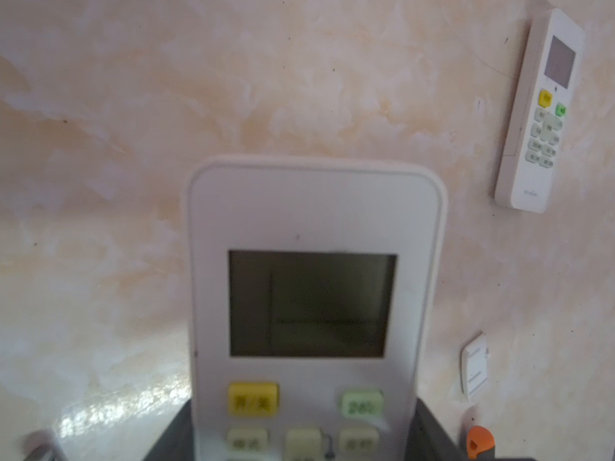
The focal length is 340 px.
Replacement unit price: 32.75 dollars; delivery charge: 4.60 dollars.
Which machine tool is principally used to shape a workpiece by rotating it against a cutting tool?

A lathe

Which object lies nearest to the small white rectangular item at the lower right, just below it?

An orange object lies just below the small white item.

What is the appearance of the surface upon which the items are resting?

The surface is glossy and pale, with a marbled beige and peach pattern.

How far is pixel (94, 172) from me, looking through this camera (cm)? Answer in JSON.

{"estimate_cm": 12.9}

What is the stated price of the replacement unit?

32.75 dollars

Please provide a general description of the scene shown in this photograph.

A white remote control with a dark, blank display and coloured buttons is held close to the camera, between dark fingers at the lower edge. Below it is a glossy, marbled surface on which a second white remote lies towards the upper right. A small white object and an orange item are visible towards the lower right.

